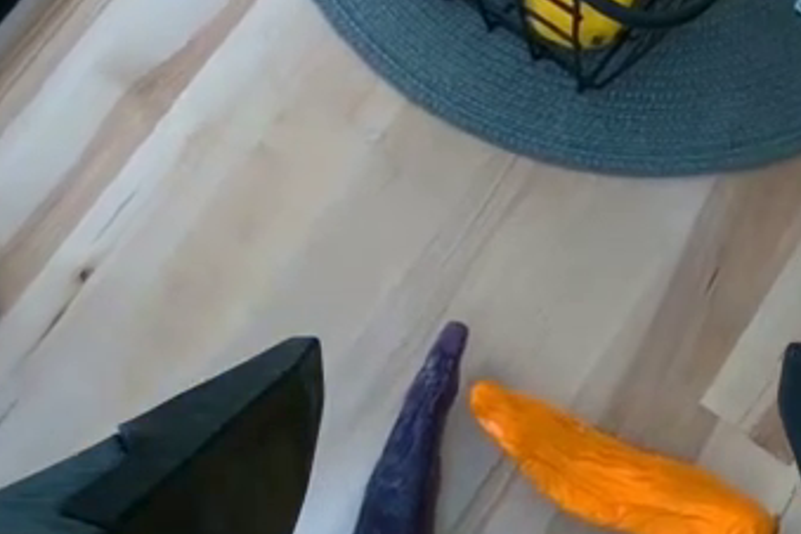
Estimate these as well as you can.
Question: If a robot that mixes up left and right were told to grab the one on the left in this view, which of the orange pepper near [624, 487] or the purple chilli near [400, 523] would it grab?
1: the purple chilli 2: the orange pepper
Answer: 2

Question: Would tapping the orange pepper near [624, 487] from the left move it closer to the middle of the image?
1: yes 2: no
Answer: 2

